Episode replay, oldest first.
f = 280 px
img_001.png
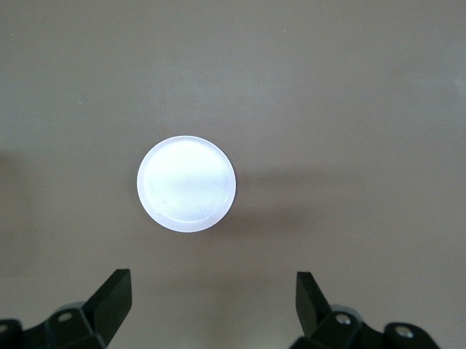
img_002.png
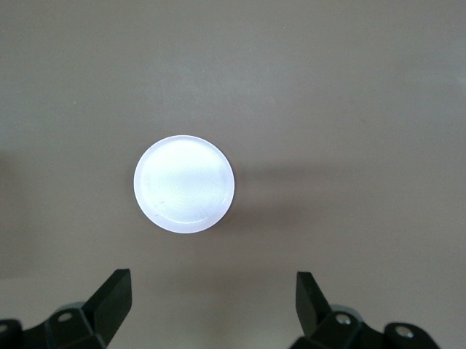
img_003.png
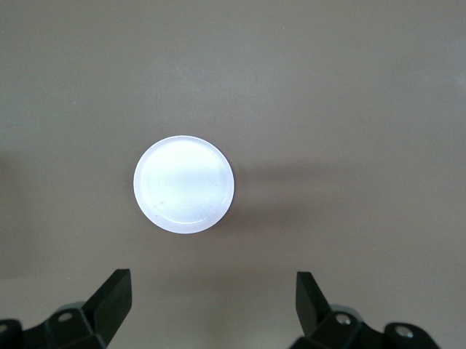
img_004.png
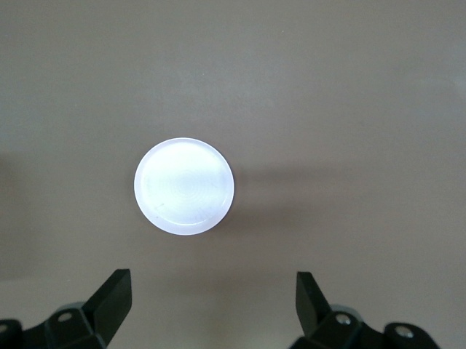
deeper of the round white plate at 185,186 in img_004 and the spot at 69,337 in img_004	the round white plate at 185,186 in img_004
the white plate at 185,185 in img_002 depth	531 mm
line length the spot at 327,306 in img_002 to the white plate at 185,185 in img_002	438 mm
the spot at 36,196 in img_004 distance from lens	540 mm
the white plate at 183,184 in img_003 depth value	532 mm
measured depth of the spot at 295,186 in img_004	542 mm
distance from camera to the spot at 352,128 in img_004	526 mm
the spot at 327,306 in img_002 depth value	115 mm
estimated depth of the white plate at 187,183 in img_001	541 mm
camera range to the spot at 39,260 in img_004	561 mm
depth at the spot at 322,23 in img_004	495 mm
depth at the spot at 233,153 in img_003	527 mm
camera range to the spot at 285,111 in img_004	519 mm
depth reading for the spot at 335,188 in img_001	550 mm
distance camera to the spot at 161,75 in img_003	502 mm
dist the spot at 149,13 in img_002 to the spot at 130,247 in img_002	434 mm
